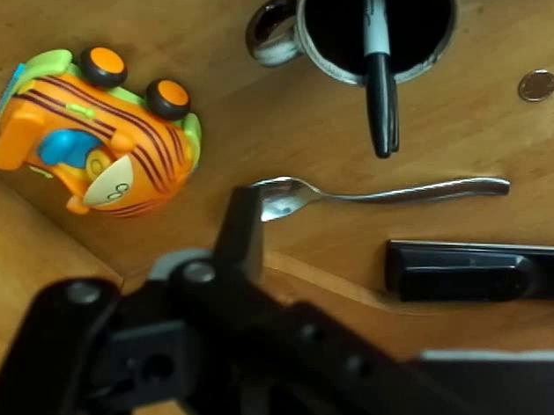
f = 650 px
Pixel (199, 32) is 0 cm above the table.
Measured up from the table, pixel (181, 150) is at 4 cm.
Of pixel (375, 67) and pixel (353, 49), pixel (375, 67) is higher.
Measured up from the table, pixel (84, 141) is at 5 cm.
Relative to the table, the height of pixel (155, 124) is 4 cm.
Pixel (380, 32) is 8 cm above the table.
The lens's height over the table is 35 cm.
